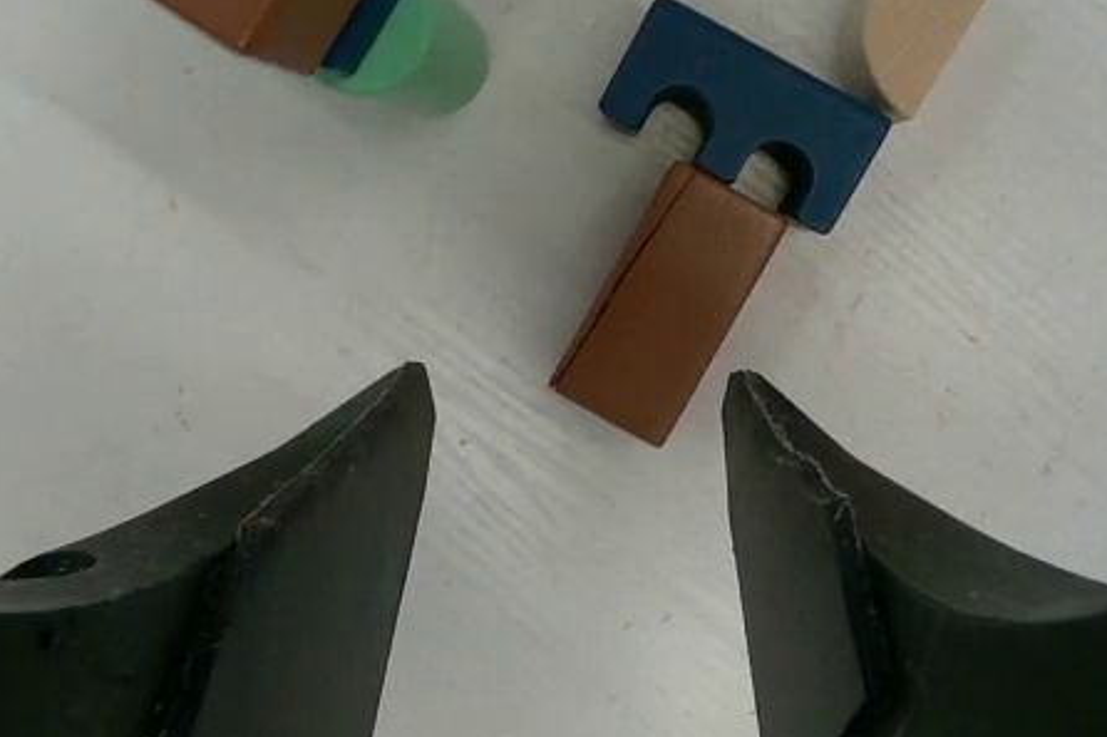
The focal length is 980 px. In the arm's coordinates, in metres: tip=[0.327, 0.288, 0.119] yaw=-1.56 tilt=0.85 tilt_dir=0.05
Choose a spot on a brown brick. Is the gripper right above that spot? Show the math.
Brown brick: pixel (671, 299)
Where the gripper would land: (603, 348)
Error right in the picture ≈ 0.015 m
Error up in the picture ≈ 0.012 m
Picture right, in the arm's axes = (cos(yaw), sin(yaw)) = (cos(-1.56), sin(-1.56)) = (0.011, -1.000)
Picture up, in the arm's axes = (-sin(yaw), cos(yaw)) = (1.000, 0.011)
Move = error right * picture right + error up * picture up = 0.015 * (0.011, -1.000) + 0.012 * (1.000, 0.011) = (0.012, -0.015) m
Target = tip + move = (0.327, 0.288) + (0.012, -0.015) = (0.339, 0.273) m
Length of the move = sqrt(0.012^2 + (-0.015)^2) = 0.019 m
Lined up (within 0.02 m)? 0.019 < 0.02, so yes
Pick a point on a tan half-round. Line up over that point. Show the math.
Tan half-round: pixel (934, 21)
Where the gripper would land: (603, 348)
Error right in the picture ≈ 0.072 m
Error up in the picture ≈ 0.072 m
Picture right, in the arm's axes = (cos(yaw), sin(yaw)) = (cos(-1.56), sin(-1.56)) = (0.011, -1.000)
Picture up, in the arm's axes = (-sin(yaw), cos(yaw)) = (1.000, 0.011)
Move = error right * picture right + error up * picture up = 0.072 * (0.011, -1.000) + 0.072 * (1.000, 0.011) = (0.073, -0.071) m
Target = tip + move = (0.327, 0.288) + (0.073, -0.071) = (0.400, 0.217) m
Length of the move = sqrt(0.073^2 + (-0.071)^2) = 0.102 m
Lined up to begin with (within 0.02 m)? 0.102 >= 0.02, so no
